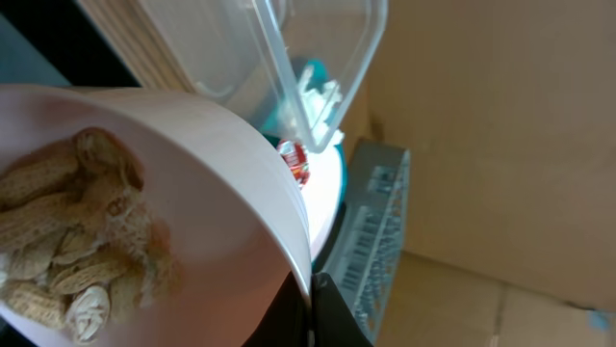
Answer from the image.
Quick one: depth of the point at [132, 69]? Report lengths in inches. 7.5 in.
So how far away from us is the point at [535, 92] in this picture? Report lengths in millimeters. 518 mm.
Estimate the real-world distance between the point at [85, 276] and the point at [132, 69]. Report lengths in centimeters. 13.2 cm.
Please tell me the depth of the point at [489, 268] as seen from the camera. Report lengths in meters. 1.075 m.
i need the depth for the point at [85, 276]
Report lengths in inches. 4.4 in.
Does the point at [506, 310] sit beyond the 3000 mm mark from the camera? No.
